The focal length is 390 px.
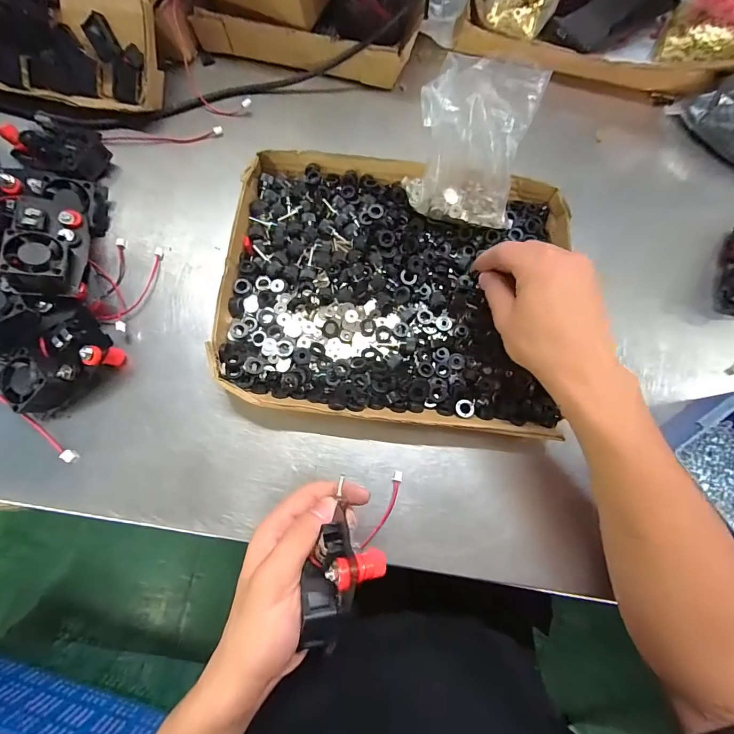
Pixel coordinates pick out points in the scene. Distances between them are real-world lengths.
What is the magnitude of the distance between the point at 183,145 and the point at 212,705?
0.47 m

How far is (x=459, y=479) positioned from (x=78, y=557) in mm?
1141

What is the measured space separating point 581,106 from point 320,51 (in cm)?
33.2

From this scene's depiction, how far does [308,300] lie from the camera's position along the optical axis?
0.36 metres

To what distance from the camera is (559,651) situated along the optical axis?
1.05 metres

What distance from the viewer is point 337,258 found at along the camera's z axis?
1.230ft

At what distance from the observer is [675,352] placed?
0.40m

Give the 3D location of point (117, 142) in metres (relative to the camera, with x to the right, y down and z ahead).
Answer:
(-0.247, -0.222, 0.387)

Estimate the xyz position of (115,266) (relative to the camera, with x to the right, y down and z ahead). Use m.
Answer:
(-0.238, -0.095, 0.371)

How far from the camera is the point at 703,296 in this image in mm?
426

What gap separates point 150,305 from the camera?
36.8cm

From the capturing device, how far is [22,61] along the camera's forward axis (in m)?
0.38

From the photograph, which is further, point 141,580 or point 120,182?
point 141,580

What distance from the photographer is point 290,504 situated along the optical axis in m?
0.28

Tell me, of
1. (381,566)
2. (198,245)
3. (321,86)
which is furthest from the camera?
(321,86)

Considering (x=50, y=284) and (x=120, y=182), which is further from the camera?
(x=120, y=182)

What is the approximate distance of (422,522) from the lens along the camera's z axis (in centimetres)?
33.4

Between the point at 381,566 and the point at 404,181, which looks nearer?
the point at 381,566

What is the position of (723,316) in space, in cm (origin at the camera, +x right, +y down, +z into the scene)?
(37.8, -5.4, 41.6)

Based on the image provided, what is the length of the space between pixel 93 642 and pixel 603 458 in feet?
4.05

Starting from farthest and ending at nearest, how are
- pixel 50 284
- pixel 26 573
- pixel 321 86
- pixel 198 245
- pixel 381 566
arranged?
1. pixel 26 573
2. pixel 321 86
3. pixel 198 245
4. pixel 50 284
5. pixel 381 566

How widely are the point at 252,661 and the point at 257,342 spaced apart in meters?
0.23

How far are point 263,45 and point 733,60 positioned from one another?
1.695ft
